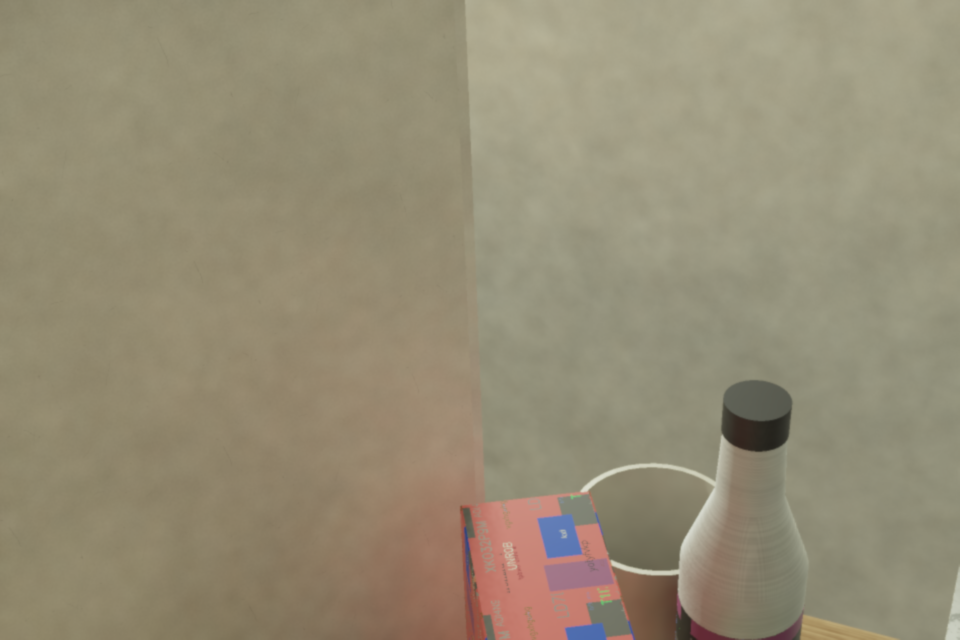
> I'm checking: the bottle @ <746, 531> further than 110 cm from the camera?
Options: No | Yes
No
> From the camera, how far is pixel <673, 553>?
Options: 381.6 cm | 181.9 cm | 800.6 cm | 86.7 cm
86.7 cm
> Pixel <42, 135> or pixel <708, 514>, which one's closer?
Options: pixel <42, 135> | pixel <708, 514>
pixel <42, 135>
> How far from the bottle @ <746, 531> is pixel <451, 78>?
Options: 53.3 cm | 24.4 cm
24.4 cm
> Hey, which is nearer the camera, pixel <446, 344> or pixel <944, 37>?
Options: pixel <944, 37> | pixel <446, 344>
pixel <446, 344>
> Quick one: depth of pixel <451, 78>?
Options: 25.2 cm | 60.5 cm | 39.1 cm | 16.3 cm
60.5 cm
